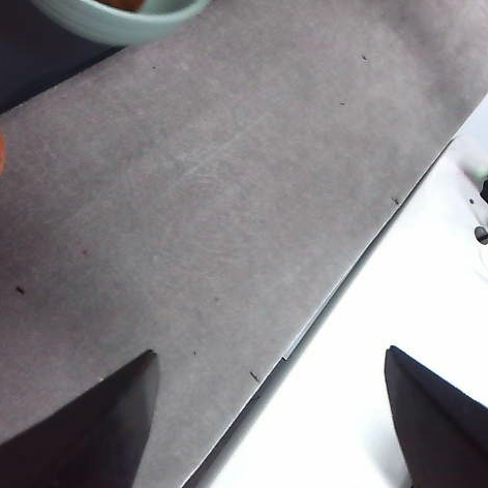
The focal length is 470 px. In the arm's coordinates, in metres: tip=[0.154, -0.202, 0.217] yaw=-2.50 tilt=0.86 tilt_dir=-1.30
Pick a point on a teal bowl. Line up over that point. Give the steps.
Teal bowl: pixel (101, 23)
Spot straight below the gripper: (151, 421)
Offset right in the image ≈ -0.065 m
Offset up in the image ≈ 0.199 m
Image right, in the arm's axes = (cos(yaw), sin(yaw)) = (cos(-2.50), sin(-2.50)) = (-0.801, -0.598)
Image up, in the arm's axes = (-sin(yaw), cos(yaw)) = (0.598, -0.801)
Move = offset right × image right + offset up × image up = -0.065 × (-0.801, -0.598) + 0.199 × (0.598, -0.801) = (0.171, -0.121) m
Goal = tip + move = (0.154, -0.202) + (0.171, -0.121) = (0.325, -0.323) m
Distance to move = √(0.171² + (-0.121)²) = 0.209 m
Already lined up (within 0.02 m)? 0.209 ≥ 0.02, so no
